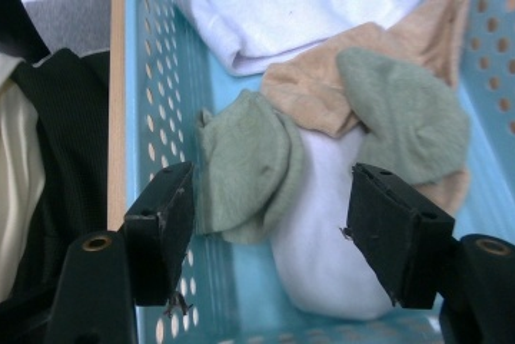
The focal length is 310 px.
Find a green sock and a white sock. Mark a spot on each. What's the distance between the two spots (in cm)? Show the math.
Green sock: at (246, 168), depth ~ 16.8 cm
White sock: at (318, 251), depth ~ 16.2 cm
Gap in the image plane ~ 5.7 cm
Depth gap = 16.8 - 16.2 = 0.6 cm
Distance = sqrt(gap in the image plane**2 + depth gap**2) = sqrt(5.7**2 + 0.6**2) = 5.7 cm
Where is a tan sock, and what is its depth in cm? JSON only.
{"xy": [311, 86], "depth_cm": 20.4}
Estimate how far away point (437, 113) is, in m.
0.170
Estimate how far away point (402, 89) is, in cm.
17.8
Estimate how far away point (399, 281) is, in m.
0.074
